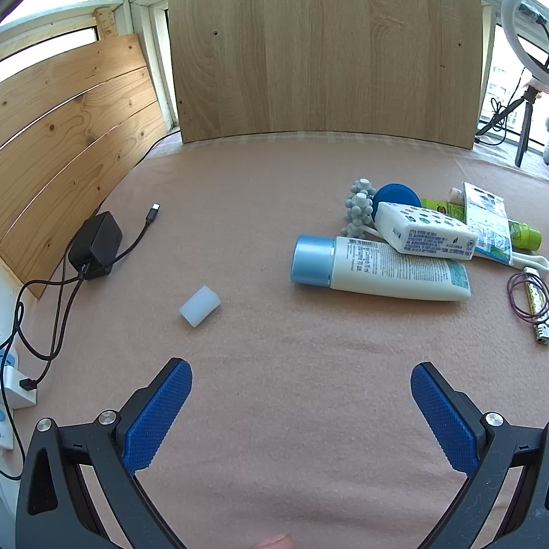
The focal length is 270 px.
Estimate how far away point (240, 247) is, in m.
0.24
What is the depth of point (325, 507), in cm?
11.5
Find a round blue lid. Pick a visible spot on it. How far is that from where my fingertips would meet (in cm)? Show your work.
Where the fingertips would meet: pixel (301, 350), depth ≈ 13.1 cm
Round blue lid: pixel (313, 252), depth ≈ 18.9 cm
Ahead = object depth - fingertip depth = 18.9 - 13.1 = 5.8 cm
Right of the fingertips ≈ 0.8 cm
Down from the fingertips ≈ -5.5 cm
Straight-line distance = √(ahead² + right² + down²) = √(5.8² + 0.8² + (-5.5)²) = 8.0 cm
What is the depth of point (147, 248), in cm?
24.9
